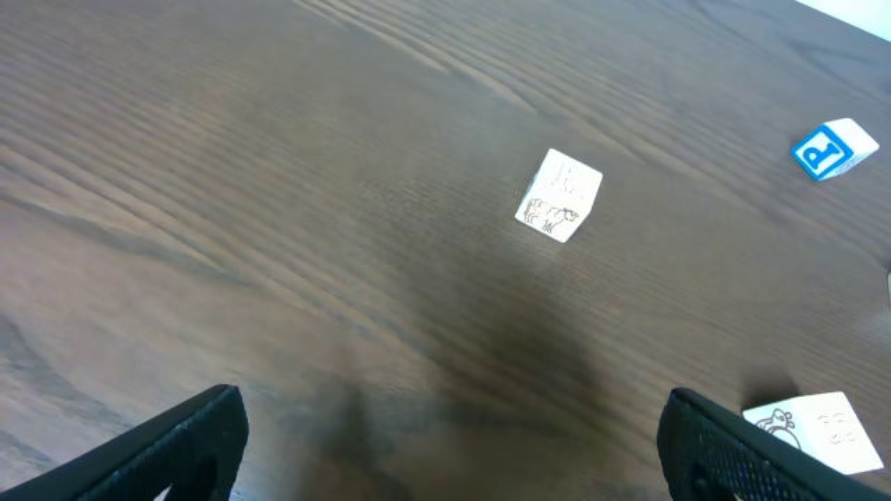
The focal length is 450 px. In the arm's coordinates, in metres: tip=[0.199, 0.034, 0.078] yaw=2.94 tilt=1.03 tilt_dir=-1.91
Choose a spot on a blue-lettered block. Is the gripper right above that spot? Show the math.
Blue-lettered block: pixel (834, 149)
Where the gripper would land: (392, 462)
Offset right in the image ≈ 0.280 m
Offset up in the image ≈ 0.198 m
Image right, in the arm's axes = (cos(yaw), sin(yaw)) = (cos(2.94), sin(2.94)) = (-0.980, 0.200)
Image up, in the arm's axes = (-sin(yaw), cos(yaw)) = (-0.200, -0.980)
Move = offset right * image right + offset up * image up = 0.280 * (-0.980, 0.200) + 0.198 * (-0.200, -0.980) = (-0.314, -0.138) m
Target = tip + move = (0.199, 0.034) + (-0.314, -0.138) = (-0.115, -0.104) m
Distance to move = sqrt((-0.314)^2 + (-0.138)^2) = 0.343 m
Lined up (within 0.02 m)? 0.343 >= 0.02, so no
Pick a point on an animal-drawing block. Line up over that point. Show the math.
Animal-drawing block: pixel (560, 196)
Where the gripper would land: (392, 462)
Offset right in the image ≈ 0.067 m
Offset up in the image ≈ 0.115 m
Image right, in the arm's axes = (cos(yaw), sin(yaw)) = (cos(2.94), sin(2.94)) = (-0.980, 0.200)
Image up, in the arm's axes = (-sin(yaw), cos(yaw)) = (-0.200, -0.980)
Move = offset right * image right + offset up * image up = 0.067 * (-0.980, 0.200) + 0.115 * (-0.200, -0.980) = (-0.089, -0.099) m
Target = tip + move = (0.199, 0.034) + (-0.089, -0.099) = (0.110, -0.065) m
Distance to move = sqrt((-0.089)^2 + (-0.099)^2) = 0.133 m
Already lined up (within 0.02 m)? 0.133 >= 0.02, so no
